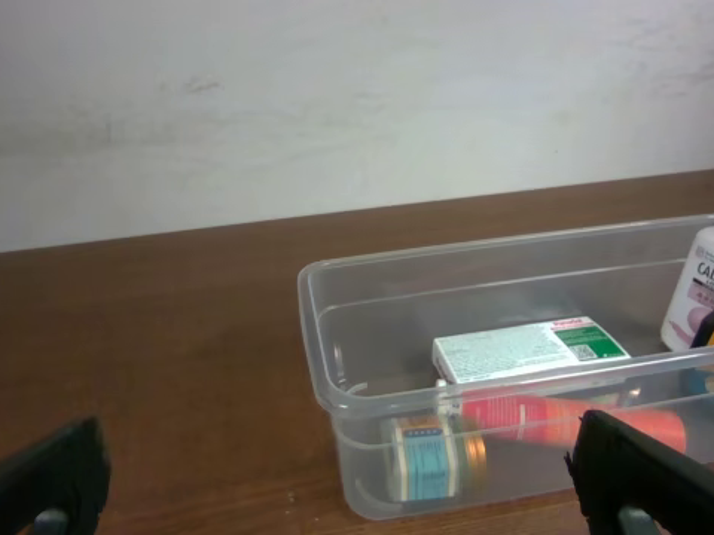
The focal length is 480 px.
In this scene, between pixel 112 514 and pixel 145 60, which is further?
pixel 145 60

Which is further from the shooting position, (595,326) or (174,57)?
(174,57)

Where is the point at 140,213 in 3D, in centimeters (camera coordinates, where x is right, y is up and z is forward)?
(-26.5, 6.6, 58.2)

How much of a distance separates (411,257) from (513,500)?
0.511 feet

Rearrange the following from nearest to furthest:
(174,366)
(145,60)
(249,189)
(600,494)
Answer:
(600,494) → (174,366) → (145,60) → (249,189)

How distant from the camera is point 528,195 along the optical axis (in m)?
0.658

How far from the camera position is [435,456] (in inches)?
9.66

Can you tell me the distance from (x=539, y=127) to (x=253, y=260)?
15.96 inches

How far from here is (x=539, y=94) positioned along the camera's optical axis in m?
0.612

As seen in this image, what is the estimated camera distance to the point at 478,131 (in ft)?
2.031

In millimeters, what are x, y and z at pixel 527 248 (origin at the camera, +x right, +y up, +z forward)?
(117, 13, 336)

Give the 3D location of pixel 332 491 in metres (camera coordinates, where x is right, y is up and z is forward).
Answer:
(-0.014, -0.130, 0.279)

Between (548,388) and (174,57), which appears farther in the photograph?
(174,57)

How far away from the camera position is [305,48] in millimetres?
533

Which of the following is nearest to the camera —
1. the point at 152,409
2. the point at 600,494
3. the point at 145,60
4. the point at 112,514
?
the point at 600,494

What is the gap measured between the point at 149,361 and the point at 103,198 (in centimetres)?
27.4

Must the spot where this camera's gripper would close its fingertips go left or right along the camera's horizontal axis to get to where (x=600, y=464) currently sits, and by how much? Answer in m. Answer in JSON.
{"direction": "right", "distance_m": 0.047}

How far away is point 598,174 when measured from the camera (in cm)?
68.4

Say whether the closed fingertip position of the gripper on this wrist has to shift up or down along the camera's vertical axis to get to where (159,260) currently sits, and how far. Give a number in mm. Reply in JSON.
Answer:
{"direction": "up", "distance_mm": 41}

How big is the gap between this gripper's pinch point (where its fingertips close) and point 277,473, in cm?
22.1

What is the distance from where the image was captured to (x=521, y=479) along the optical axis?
0.265 m

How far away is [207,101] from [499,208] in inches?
14.83

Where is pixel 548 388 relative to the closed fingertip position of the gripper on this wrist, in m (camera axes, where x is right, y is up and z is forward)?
(0.090, -0.021, 0.126)

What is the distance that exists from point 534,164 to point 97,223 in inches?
22.36

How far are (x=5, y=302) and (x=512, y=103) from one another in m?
0.615

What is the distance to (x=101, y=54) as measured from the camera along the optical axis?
0.496m

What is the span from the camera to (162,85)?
1.711 ft
